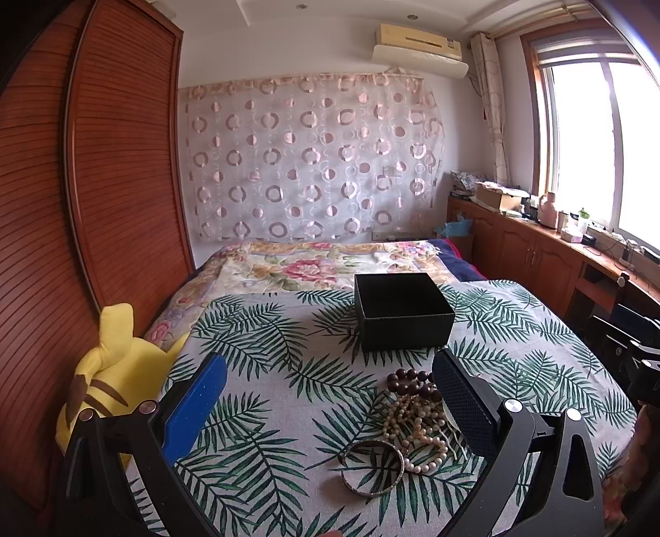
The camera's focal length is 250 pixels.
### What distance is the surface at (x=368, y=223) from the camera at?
About 2.22 m.

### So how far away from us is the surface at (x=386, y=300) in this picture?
About 0.43 m.

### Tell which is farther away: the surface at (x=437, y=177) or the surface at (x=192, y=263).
The surface at (x=437, y=177).

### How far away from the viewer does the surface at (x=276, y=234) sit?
About 2.19 m.

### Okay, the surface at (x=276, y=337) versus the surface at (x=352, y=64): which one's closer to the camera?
The surface at (x=276, y=337).

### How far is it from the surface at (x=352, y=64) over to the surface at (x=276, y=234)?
About 1.70 m.

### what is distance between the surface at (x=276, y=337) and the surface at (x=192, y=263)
About 1.18 m.

